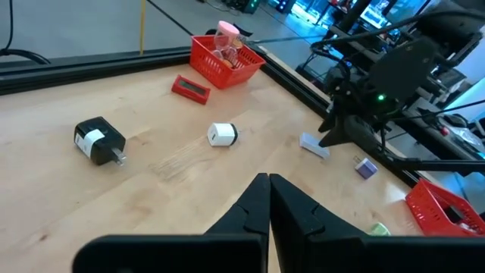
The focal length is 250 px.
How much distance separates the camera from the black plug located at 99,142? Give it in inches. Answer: That's 9.5 in.
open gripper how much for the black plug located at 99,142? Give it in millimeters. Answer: I'd say 38 mm.
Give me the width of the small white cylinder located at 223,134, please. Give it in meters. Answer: Somewhere near 0.045 m.
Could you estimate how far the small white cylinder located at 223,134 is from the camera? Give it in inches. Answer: Around 13.9 in.
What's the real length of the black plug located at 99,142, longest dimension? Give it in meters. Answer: Roughly 0.057 m at its longest.
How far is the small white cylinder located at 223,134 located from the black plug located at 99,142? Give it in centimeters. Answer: Roughly 15.9 cm.
